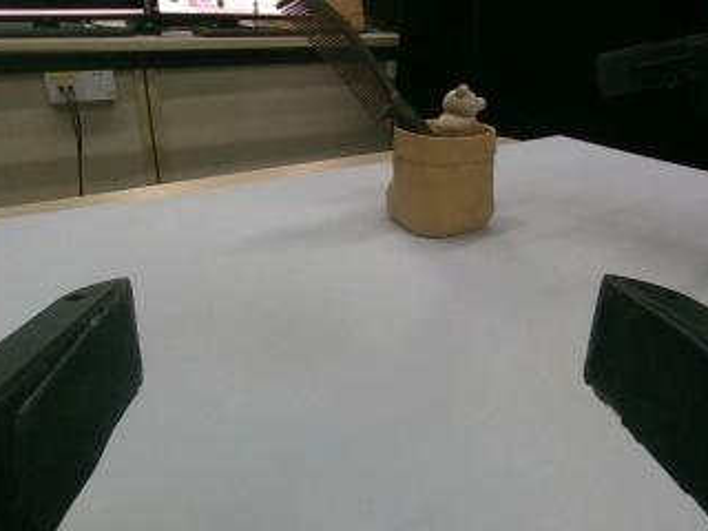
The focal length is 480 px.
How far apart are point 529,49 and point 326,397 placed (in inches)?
45.13

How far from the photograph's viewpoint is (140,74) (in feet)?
4.275

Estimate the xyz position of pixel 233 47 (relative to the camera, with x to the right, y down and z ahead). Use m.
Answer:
(-0.353, -0.636, 1.373)

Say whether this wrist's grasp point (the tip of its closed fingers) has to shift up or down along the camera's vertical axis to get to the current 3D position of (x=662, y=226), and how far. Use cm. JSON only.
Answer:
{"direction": "up", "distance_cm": 4.0}

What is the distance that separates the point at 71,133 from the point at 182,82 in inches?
13.61

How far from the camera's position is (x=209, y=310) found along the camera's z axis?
27.2 cm

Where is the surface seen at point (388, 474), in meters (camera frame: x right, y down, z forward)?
(0.013, 0.080, 0.184)

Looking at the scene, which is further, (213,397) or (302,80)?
(302,80)

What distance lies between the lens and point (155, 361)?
0.757ft

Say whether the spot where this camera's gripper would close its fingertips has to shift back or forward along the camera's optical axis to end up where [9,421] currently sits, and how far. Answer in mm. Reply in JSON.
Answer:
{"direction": "back", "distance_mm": 59}

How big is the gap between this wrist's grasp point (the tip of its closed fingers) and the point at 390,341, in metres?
0.149

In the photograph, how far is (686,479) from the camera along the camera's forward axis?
2.85 inches

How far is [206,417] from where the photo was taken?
20.2 cm

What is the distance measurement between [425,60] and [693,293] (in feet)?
3.986

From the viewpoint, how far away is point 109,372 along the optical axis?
79 millimetres

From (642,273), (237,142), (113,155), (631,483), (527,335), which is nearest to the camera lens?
(631,483)

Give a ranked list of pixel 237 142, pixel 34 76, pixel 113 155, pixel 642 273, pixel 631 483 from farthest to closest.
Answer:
pixel 237 142 > pixel 113 155 > pixel 34 76 > pixel 642 273 > pixel 631 483

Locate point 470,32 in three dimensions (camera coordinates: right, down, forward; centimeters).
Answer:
(29.3, -59.5, 124.8)

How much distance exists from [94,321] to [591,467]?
0.194 meters

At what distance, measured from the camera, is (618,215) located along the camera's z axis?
0.440m

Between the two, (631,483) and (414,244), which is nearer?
(631,483)

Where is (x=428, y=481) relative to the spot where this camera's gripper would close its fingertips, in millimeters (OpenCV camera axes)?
(27, 74, 69)

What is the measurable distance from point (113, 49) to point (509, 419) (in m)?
1.363

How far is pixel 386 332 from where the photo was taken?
265mm

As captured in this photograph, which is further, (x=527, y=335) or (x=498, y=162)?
(x=498, y=162)

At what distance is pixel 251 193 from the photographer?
1.434 ft

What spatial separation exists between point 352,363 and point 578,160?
472mm
